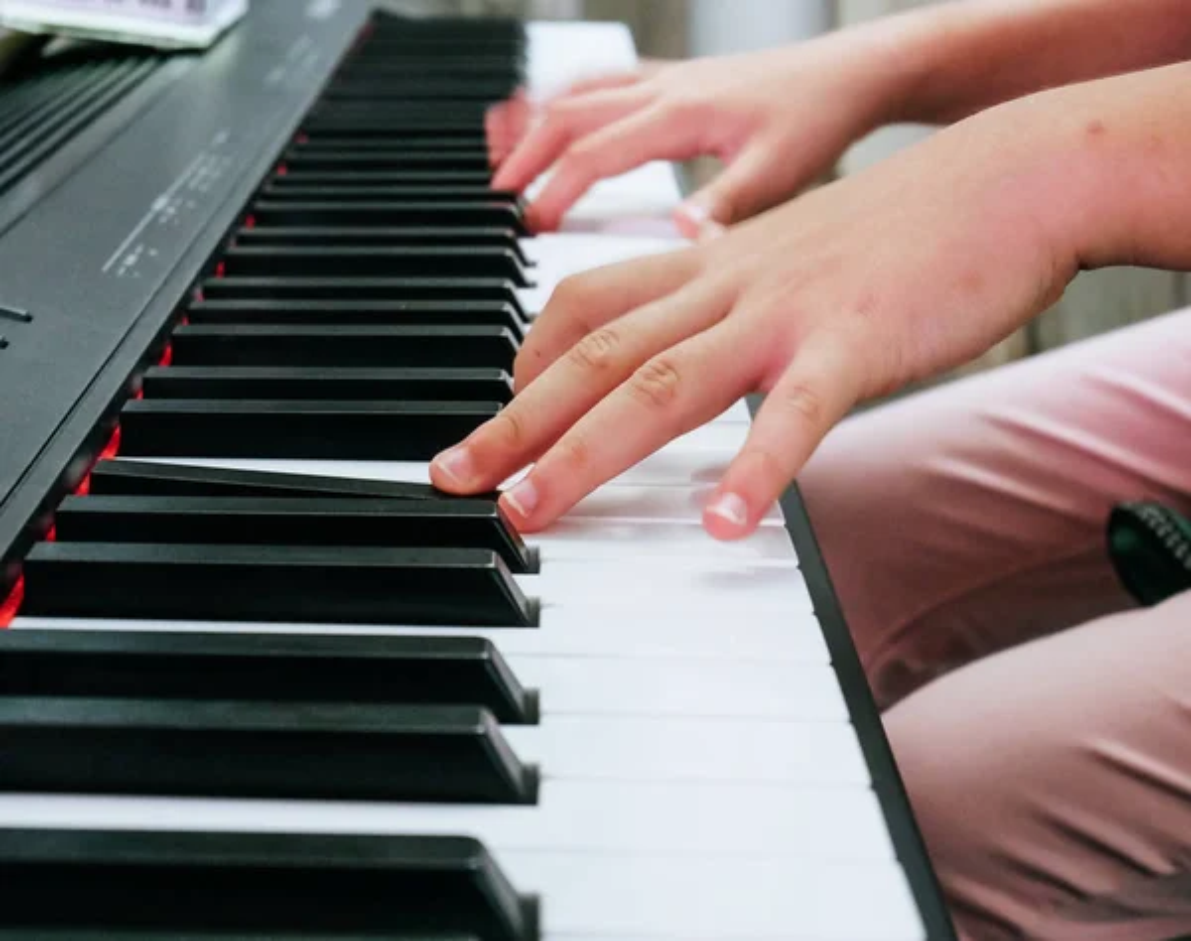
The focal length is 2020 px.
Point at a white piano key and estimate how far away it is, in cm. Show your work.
Pixel: (560, 632)
Endpoints: (12, 626), (822, 638)
Span in the image = √((822 - 12)² + (638 - 626)²) = 810 px
Real span ≈ 14.4 cm
Depth = focal length · real span / span in the image = 2020 · 14.4 / 810 = 35.9 cm
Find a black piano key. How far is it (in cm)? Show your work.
Pixel: (276, 582)
Endpoints: (26, 578), (534, 602)
Span in the image = √((534 - 26)² + (602 - 578)²) = 509 px
Real span ≈ 9.1 cm
Depth = focal length · real span / span in the image = 2020 · 9.1 / 509 = 36.1 cm
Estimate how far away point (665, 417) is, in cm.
40.2
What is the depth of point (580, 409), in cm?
41.1
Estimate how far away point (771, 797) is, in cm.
32.3
